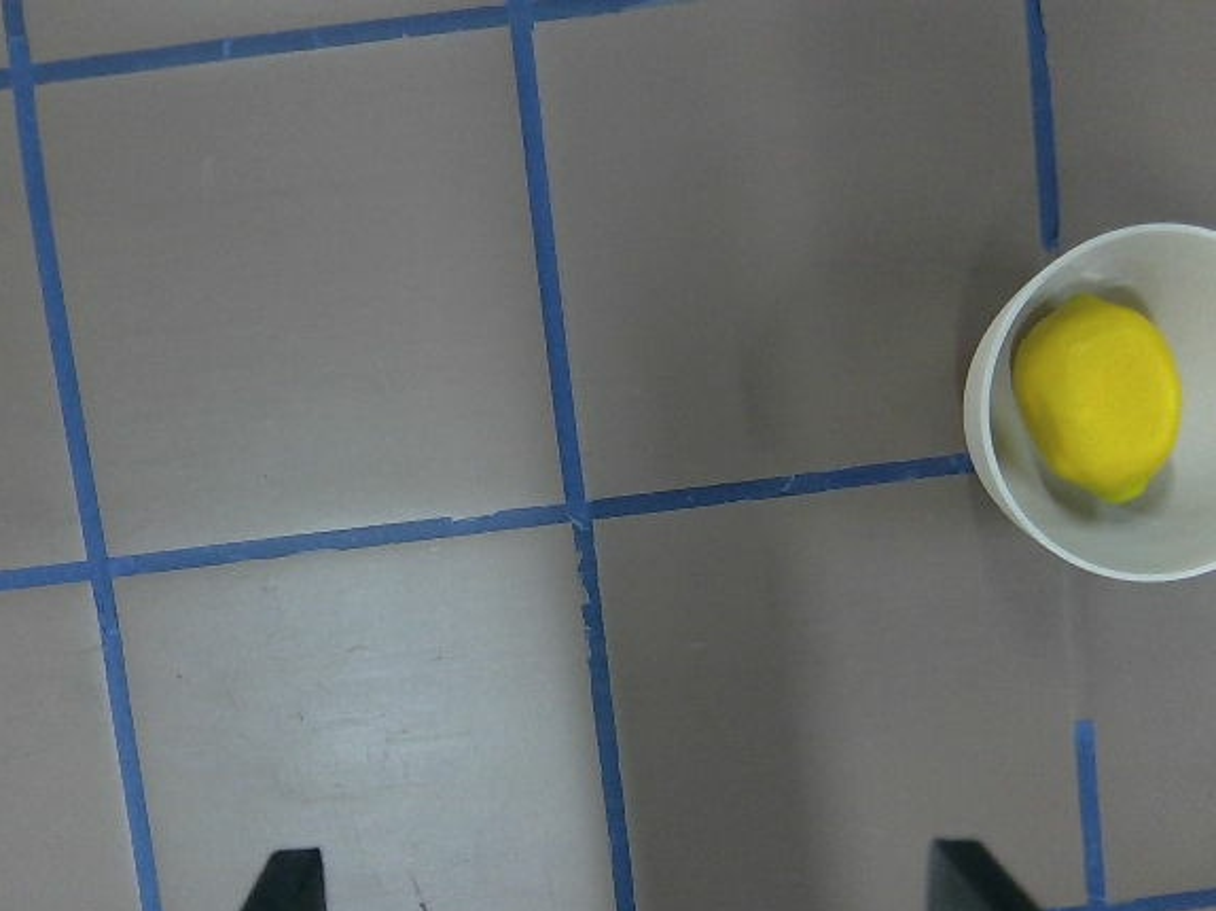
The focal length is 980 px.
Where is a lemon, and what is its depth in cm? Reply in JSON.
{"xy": [1096, 371], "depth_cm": 42.7}
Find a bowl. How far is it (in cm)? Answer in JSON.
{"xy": [1157, 265], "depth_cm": 43.6}
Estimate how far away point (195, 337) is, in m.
0.48
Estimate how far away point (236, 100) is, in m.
0.47
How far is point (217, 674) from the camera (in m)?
0.49
